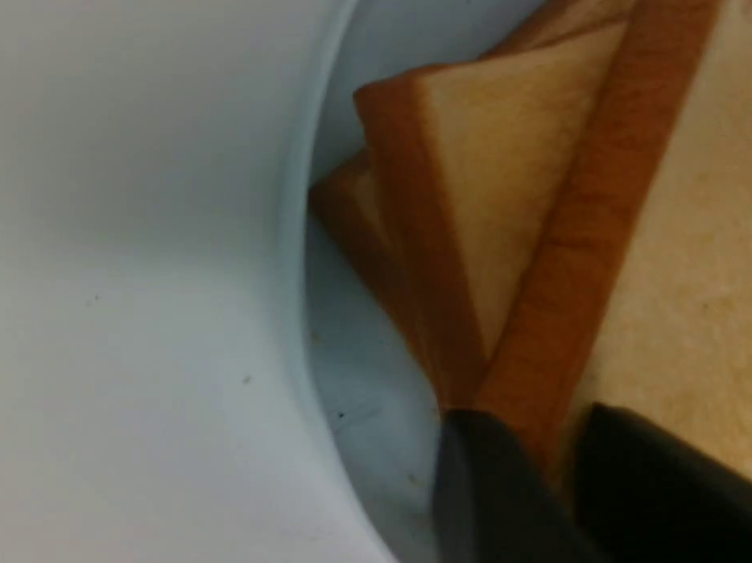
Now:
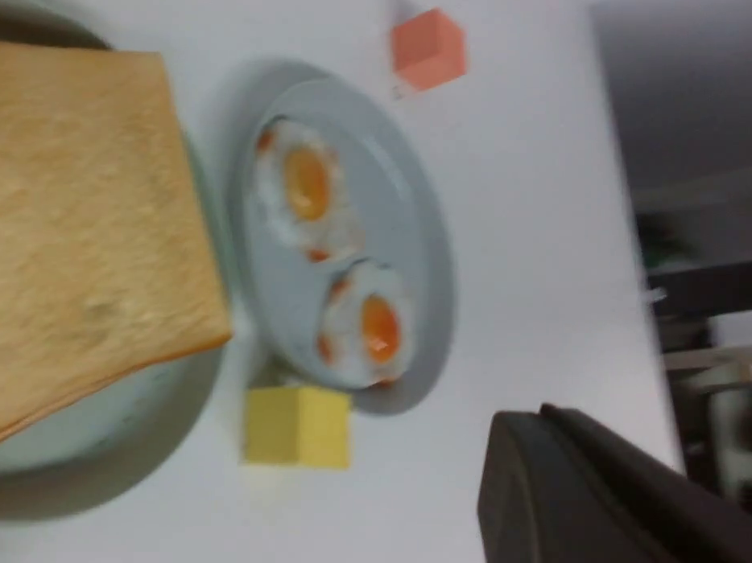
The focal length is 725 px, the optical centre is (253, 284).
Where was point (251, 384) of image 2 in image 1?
out of view
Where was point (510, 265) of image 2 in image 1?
out of view
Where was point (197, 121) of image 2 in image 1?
out of view
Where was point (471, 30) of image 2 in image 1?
out of view
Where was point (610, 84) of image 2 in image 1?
out of view
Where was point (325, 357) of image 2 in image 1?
out of view
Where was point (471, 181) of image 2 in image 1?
out of view
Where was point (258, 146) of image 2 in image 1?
out of view
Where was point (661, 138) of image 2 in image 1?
out of view
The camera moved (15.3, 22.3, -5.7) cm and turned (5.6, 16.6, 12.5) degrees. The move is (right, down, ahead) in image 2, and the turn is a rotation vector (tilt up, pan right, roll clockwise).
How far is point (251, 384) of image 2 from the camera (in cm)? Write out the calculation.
Same point in image 1: out of view, so can't triangulate
Depth ≈ 34.1 cm
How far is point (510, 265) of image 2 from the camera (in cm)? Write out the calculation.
Same point in image 1: out of view, so can't triangulate
Depth ≈ 57.2 cm
